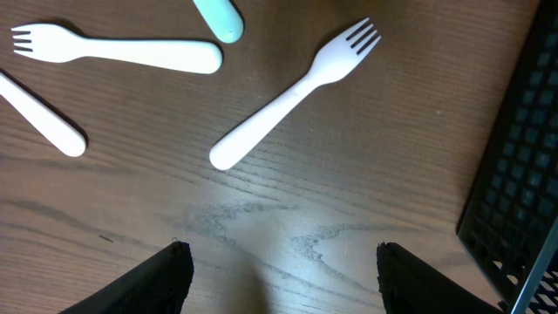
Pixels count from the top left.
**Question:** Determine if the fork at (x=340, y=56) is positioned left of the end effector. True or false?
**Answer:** False.

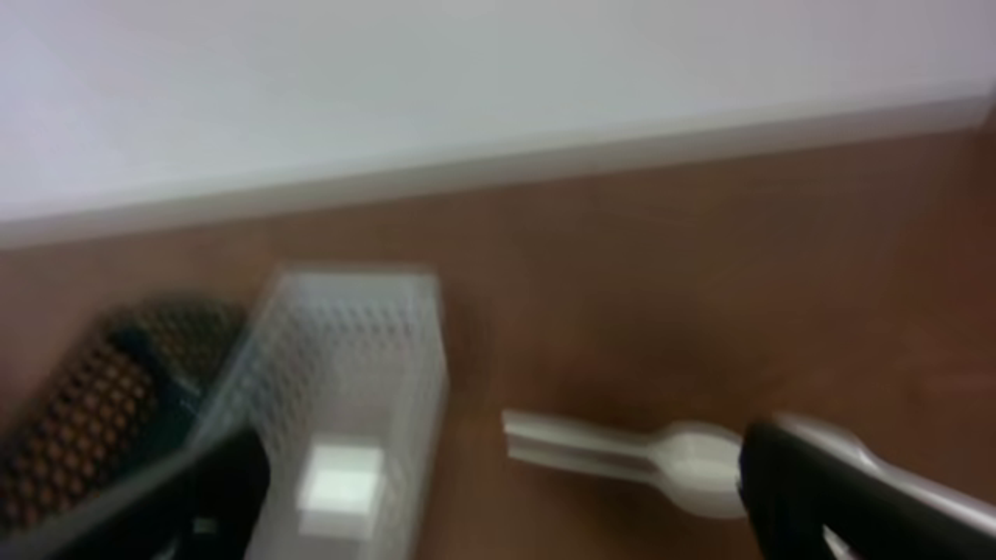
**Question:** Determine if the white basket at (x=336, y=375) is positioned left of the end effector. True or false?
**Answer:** True.

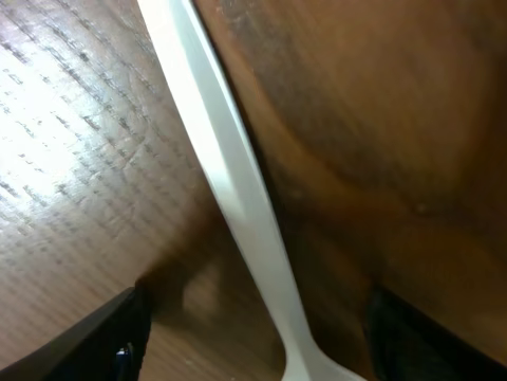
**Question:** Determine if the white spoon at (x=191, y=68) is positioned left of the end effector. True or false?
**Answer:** True.

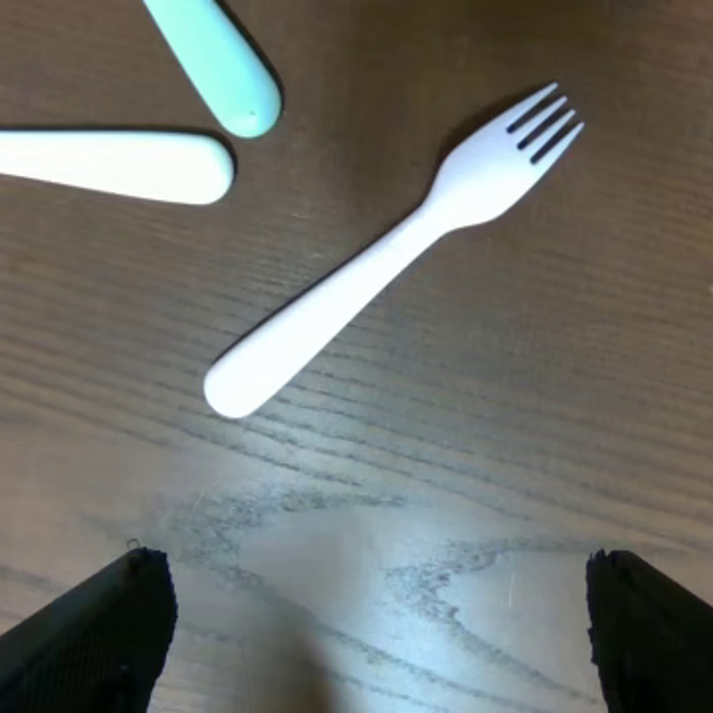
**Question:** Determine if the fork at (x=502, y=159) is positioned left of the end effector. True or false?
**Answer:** False.

